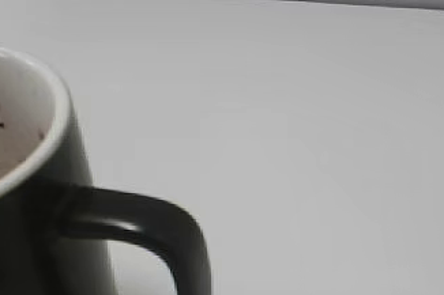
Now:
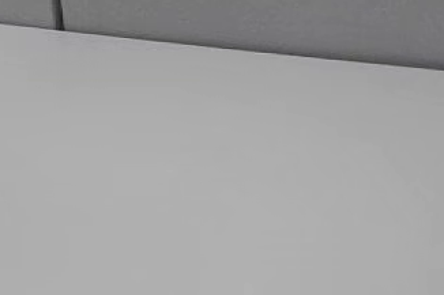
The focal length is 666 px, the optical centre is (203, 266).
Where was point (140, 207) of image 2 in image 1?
[159, 119]
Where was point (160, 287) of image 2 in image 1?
[184, 171]
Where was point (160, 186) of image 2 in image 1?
[170, 104]
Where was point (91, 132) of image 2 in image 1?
[110, 66]
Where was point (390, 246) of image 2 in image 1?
[341, 135]
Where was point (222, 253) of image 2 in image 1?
[224, 146]
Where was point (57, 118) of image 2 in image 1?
[81, 57]
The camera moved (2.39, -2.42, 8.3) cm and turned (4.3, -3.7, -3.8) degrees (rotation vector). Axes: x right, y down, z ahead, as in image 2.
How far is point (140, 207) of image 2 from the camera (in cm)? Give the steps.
In image 1: (159, 119)
Lens distortion: small
With the camera's turn undone = (159, 119) rotated by (-4.3, 3.7, 3.8) degrees = (210, 170)
Shift in x = 210 − 140 = 70 px
Pixels from centre = 210 − 203 = 7 px
Depth = (focal length × move right − pixels from centre × move ahead) ÷ shift = (666 × 2.39 − 7 × 8.3) ÷ 70 = (1591.74 − 58.1) ÷ 70 = 1533.64 ÷ 70 = 21.9 cm
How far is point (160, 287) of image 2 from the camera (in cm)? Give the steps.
In image 1: (184, 171)
Lens distortion: small
With the camera's turn undone = (184, 171) rotated by (-4.3, 3.7, 3.8) degrees = (232, 222)
Shift in x = 232 − 160 = 72 px
Pixels from centre = 232 − 203 = 29 px
Depth = (focal length × move right − pixels from centre × move ahead) ÷ shift = (666 × 2.39 − 29 × 8.3) ÷ 72 = (1591.74 − 240.7) ÷ 72 = 1351.04 ÷ 72 = 18.8 cm
